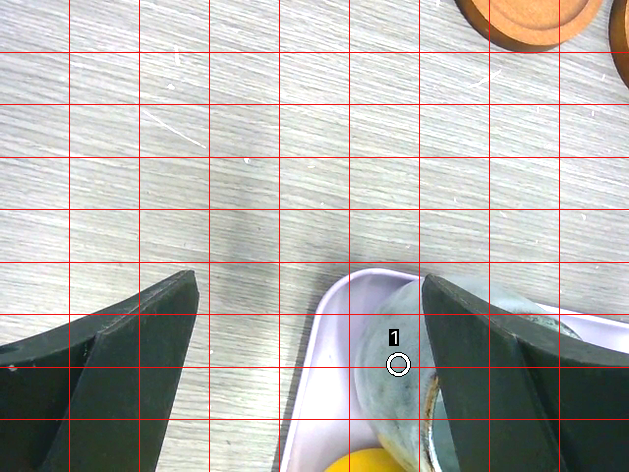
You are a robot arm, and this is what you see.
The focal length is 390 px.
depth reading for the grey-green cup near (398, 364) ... 15.6 centimetres
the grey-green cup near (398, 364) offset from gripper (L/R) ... 3.6 centimetres to the right
